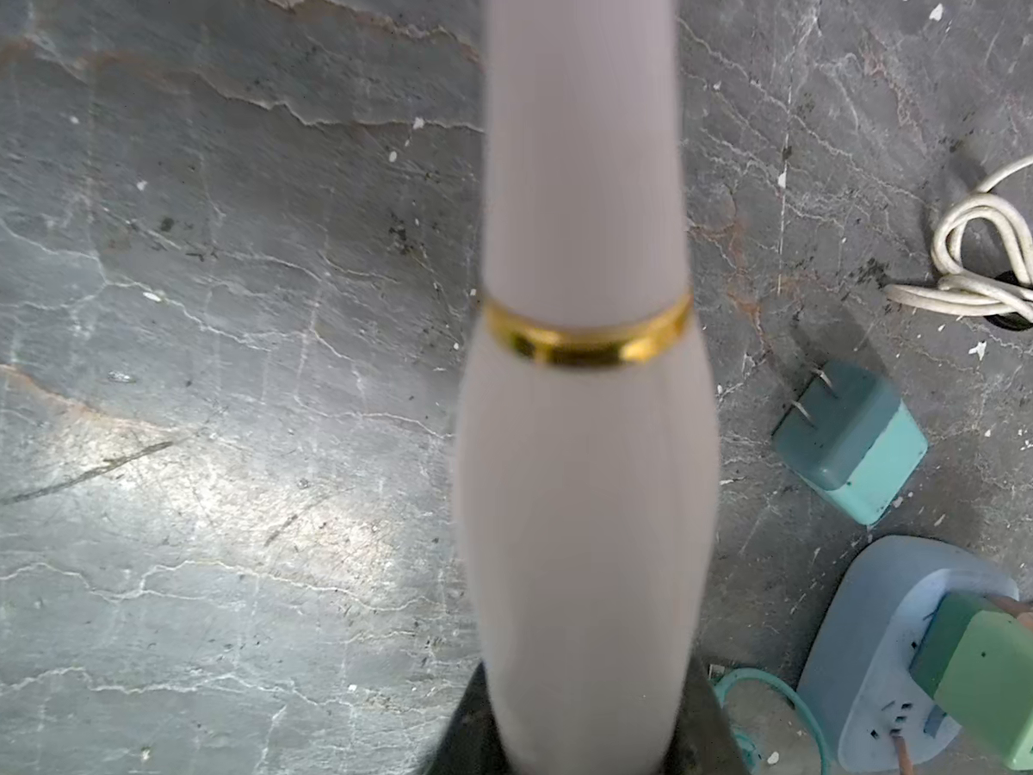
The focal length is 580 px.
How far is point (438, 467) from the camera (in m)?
0.166
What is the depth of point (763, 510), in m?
0.227
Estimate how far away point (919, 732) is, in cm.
26.5
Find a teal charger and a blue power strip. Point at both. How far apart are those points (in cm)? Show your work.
Teal charger: at (850, 443), depth ~ 19.7 cm
Blue power strip: at (883, 669), depth ~ 24.0 cm
Difference across the image ~ 9.9 cm
Depth difference = 24.0 - 19.7 = 4.3 cm
Straight-line distance = sqrt(difference across the image**2 + depth difference**2) = sqrt(9.9**2 + 4.3**2) = 10.8 cm
